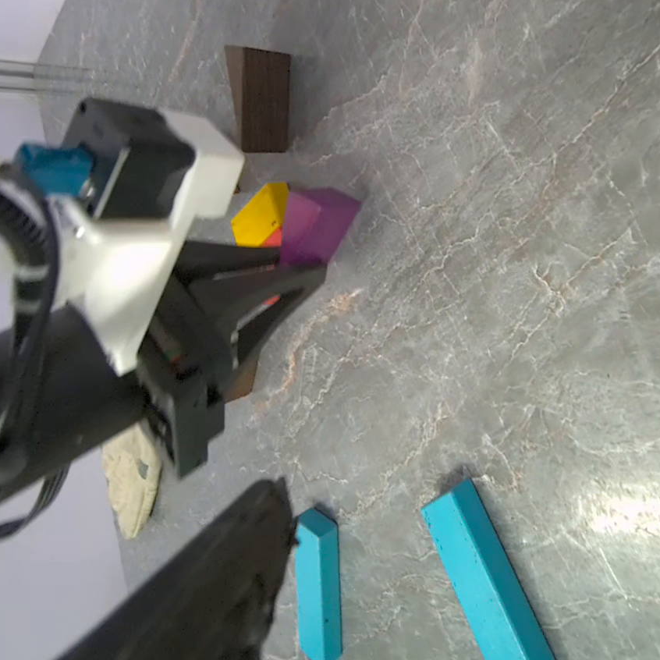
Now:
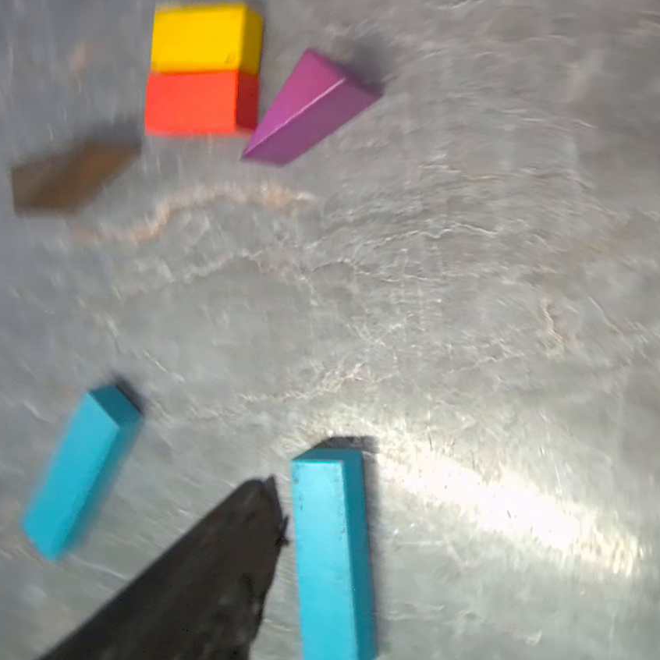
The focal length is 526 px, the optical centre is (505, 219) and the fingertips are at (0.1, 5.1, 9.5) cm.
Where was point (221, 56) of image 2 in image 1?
[271, 223]
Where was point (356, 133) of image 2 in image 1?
[364, 222]
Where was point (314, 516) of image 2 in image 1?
[452, 551]
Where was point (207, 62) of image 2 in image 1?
[266, 231]
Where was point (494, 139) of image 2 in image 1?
[443, 162]
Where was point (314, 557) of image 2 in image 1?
[466, 588]
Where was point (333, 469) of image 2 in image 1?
[448, 501]
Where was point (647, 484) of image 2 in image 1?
out of view
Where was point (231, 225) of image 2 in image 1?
[327, 342]
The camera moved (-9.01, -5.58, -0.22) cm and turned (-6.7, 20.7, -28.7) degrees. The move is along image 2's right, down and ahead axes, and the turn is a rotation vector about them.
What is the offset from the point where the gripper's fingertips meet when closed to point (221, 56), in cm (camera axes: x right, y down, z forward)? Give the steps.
Match in image 1: (271, 223)
Lens distortion: small
Without the rotation = (271, 223) rotated by (6.7, -20.7, 28.7) degrees = (42, -48)
Disparity in x = 42 - 221 = -179 px
Pixels from centre = 42 - 505 = -463 px
Depth = (focal length * move right - pixels from centre * move ahead) / disparity = (526 * (-9.01) - (-463) * (-0.22)) / (-179) = (-4739.26 - 101.86) / (-179) = -4841.12 / (-179) = 27.0 cm
Right of the camera ~ -14.6 cm
Down from the camera ~ -7.8 cm
Offset = (right, down, depth) - fingertips = (-14.6, -7.8, 27.0) - (0.1, 5.1, 9.5) = (-14.7, -12.9, 17.5) cm
Is that point where the fingertips would close? no
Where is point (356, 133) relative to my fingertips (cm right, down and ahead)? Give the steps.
Match in image 1: (364, 222)
Lens distortion: small
Without the rotation = (364, 222) rotated by (6.7, -20.7, 28.7) degrees = (169, 22)
Disparity in x = 169 - 356 = -187 px
Pixels from centre = 169 - 505 = -336 px
Depth = (focal length * move right - pixels from centre * move ahead) / disparity = (526 * (-9.01) - (-336) * (-0.22)) / (-187) = (-4739.26 - 73.92) / (-187) = -4813.18 / (-187) = 25.7 cm
Right of the camera ~ -7.3 cm
Down from the camera ~ -3.9 cm
Offset = (right, down, depth) - fingertips = (-7.3, -3.9, 25.7) - (0.1, 5.1, 9.5) = (-7.4, -9.0, 16.2) cm
Is that point where the fingertips would close? no
